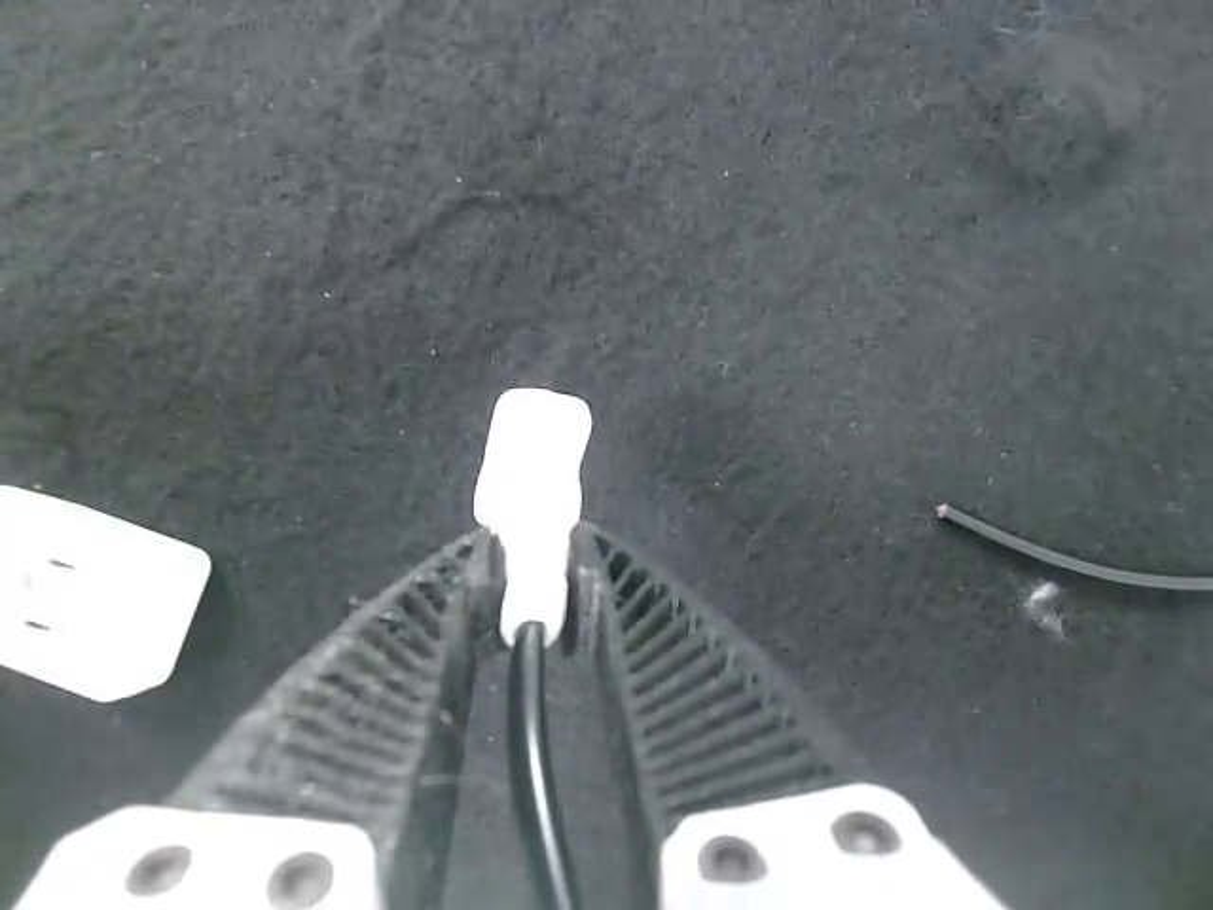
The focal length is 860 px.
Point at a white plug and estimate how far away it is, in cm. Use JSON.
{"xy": [535, 463], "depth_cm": 13.8}
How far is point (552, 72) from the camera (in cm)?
18.7
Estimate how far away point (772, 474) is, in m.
0.182
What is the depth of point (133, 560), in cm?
16.6
